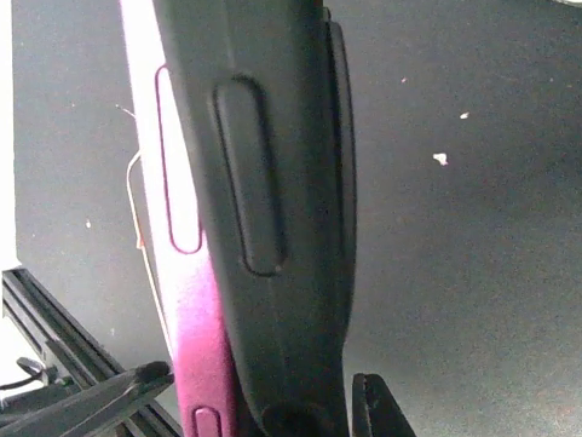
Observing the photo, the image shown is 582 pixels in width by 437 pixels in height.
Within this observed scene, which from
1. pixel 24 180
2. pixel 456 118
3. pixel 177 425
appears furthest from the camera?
pixel 24 180

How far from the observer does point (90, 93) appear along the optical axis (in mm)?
427

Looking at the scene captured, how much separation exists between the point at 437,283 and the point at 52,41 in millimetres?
467

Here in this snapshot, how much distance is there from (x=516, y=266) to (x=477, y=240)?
17mm

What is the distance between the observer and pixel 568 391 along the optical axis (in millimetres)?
151

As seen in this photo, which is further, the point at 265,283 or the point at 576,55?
the point at 576,55

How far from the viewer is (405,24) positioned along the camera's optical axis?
0.624 feet

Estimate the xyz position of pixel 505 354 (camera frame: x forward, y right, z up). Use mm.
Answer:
(167, 78, -50)

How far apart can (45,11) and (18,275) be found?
367 millimetres

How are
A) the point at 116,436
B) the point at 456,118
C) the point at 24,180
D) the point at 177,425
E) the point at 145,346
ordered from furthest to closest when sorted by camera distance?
1. the point at 24,180
2. the point at 116,436
3. the point at 145,346
4. the point at 177,425
5. the point at 456,118

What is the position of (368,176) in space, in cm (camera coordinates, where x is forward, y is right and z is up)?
(20.8, 3.4, 1.9)

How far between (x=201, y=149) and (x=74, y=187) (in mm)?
468

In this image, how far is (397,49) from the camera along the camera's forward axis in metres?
0.194

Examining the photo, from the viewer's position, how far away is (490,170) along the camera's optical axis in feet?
0.550

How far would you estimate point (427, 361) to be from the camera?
19.1cm

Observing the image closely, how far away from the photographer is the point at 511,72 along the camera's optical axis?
0.160m

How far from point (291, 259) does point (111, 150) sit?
38.4 centimetres

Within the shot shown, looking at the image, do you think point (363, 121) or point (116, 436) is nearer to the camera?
point (363, 121)

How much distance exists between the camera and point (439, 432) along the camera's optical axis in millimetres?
188

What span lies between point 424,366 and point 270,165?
0.170 m

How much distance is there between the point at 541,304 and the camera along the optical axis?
15.7cm

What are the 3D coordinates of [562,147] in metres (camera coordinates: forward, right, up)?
(0.150, 0.088, 0.023)

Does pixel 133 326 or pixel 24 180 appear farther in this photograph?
pixel 24 180
